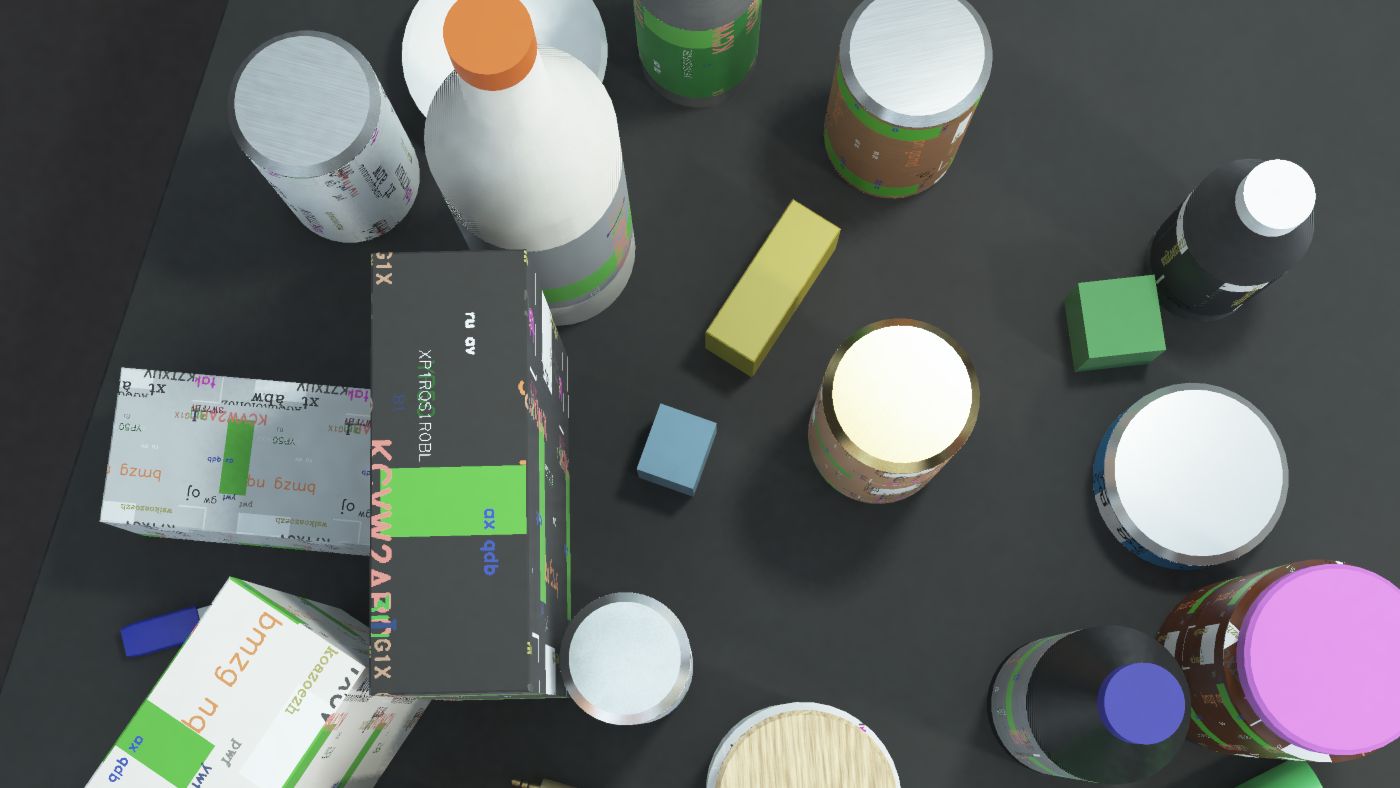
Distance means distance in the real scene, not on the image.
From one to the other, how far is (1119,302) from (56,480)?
2.793 feet

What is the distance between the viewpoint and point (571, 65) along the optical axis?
2.414ft

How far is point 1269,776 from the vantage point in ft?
2.855

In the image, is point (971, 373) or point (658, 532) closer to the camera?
point (971, 373)

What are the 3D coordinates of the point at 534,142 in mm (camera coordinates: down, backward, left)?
(-92, -703, 61)

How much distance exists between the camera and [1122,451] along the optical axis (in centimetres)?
87.9

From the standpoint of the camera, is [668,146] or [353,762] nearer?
[353,762]

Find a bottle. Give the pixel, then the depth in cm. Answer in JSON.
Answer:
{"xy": [1231, 238], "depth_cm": 82.2}

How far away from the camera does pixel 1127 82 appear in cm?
94.5

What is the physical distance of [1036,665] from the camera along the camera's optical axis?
78.5 centimetres

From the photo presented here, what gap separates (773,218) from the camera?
3.066ft

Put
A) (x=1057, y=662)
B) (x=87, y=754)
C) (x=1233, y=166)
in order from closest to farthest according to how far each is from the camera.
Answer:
(x=1057, y=662) < (x=1233, y=166) < (x=87, y=754)

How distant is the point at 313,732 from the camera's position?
682 millimetres

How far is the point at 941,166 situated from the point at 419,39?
260 mm

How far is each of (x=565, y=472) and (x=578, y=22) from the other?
8.82 inches

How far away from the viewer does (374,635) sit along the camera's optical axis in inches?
27.00

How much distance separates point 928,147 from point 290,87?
0.918ft

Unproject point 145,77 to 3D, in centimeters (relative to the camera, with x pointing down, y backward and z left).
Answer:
(-22.7, -136.9, 39.7)
